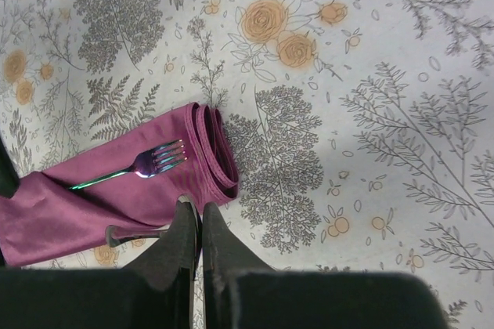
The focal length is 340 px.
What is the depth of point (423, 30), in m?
0.238
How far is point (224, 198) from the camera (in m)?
0.266
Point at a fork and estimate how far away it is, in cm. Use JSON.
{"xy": [157, 160], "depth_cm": 29.4}
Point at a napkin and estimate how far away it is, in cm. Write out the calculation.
Pixel: (53, 220)
Edges: (97, 146), (130, 234)
Size in pixels = √((130 - 97)² + (234 - 146)²) = 94 px
Physical size ≈ 8.8 cm
Distance from the camera = focal length × physical size / size in pixels = 340 × 8.8 / 94 = 31.8 cm
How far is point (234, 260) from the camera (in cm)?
8.3
